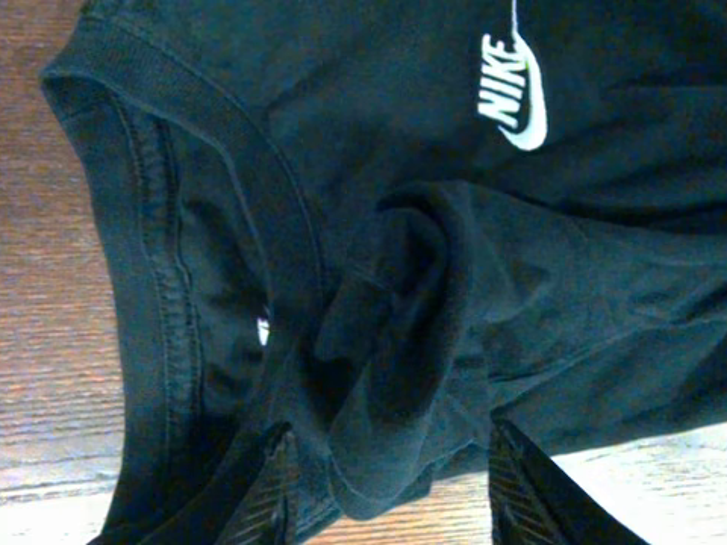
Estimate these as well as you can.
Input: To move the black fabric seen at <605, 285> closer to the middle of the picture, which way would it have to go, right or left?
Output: Left.
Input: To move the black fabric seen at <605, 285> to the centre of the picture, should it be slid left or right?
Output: Left.
